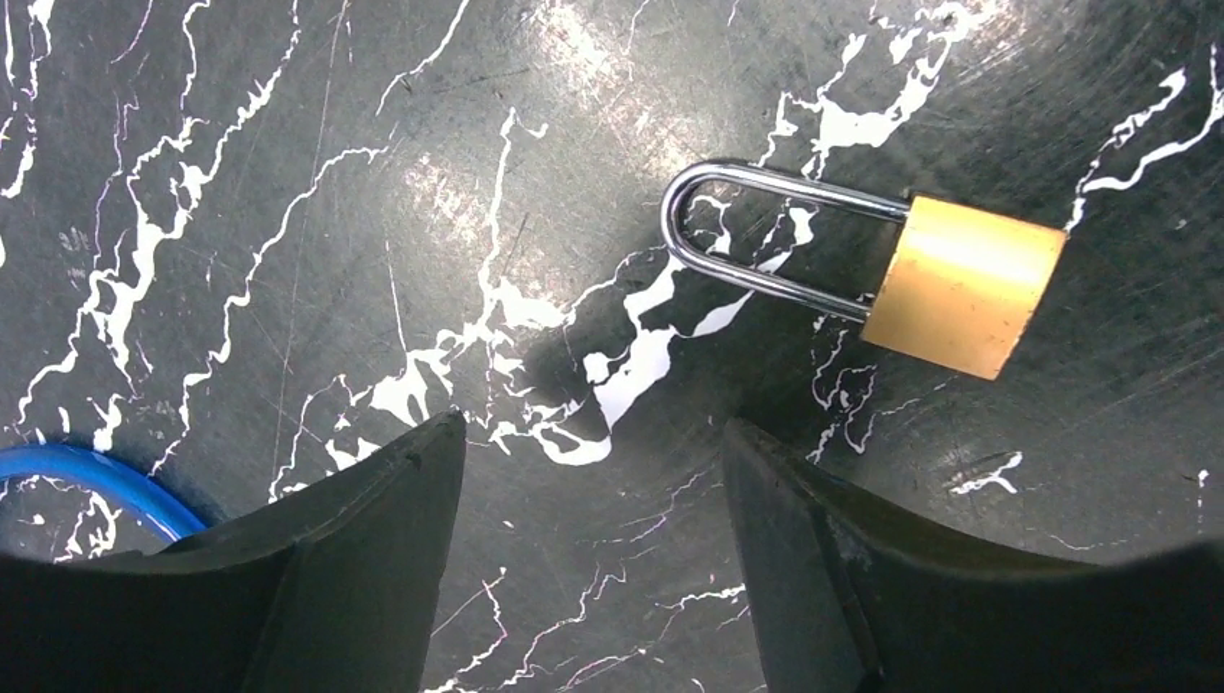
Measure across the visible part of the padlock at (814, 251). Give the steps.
True size ≈ 7.4 cm
Edges: (662, 214), (1036, 307)
Apparent size = √((1036 − 662)² + (307 − 214)²) = 385 px
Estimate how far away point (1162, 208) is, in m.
0.11
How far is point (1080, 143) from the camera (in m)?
0.11
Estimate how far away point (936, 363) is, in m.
0.12
